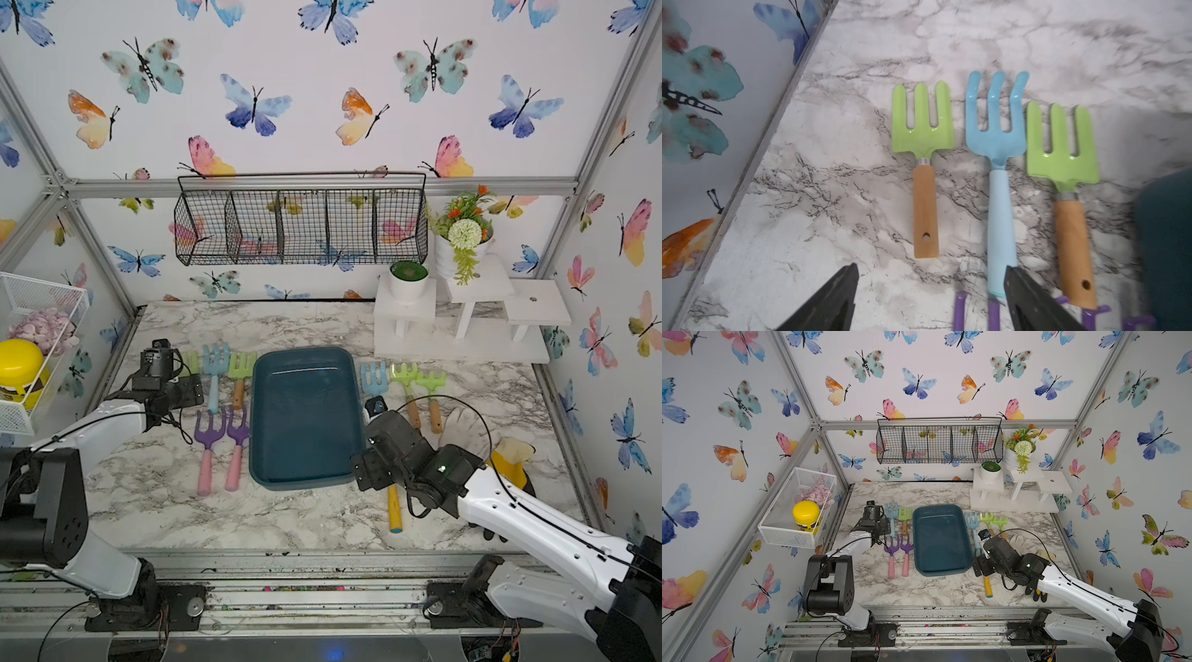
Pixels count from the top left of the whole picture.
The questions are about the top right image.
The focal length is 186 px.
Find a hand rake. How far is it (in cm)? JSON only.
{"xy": [925, 172], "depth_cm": 18.1}
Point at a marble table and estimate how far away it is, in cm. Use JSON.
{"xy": [822, 200], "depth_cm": 19.7}
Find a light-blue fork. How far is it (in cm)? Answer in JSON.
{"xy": [995, 137], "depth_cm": 20.0}
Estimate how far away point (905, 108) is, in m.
0.220
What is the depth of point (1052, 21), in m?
0.251
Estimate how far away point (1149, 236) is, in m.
0.155
